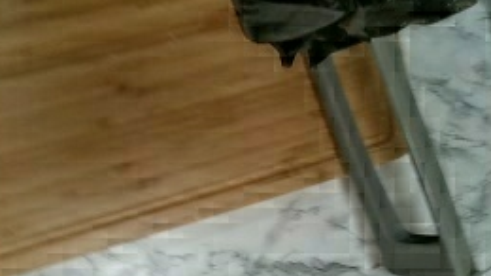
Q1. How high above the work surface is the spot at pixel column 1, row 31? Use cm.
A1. 1.5 cm

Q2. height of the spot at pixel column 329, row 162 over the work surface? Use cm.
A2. 1.9 cm

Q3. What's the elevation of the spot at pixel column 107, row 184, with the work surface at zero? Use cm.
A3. 1.7 cm

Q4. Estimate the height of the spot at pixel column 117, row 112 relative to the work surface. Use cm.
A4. 1.7 cm

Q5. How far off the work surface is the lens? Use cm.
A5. 43.1 cm

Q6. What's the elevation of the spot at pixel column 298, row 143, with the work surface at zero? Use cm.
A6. 1.9 cm

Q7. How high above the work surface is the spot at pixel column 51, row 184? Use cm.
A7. 1.6 cm

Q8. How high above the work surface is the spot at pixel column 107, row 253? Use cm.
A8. 0.0 cm

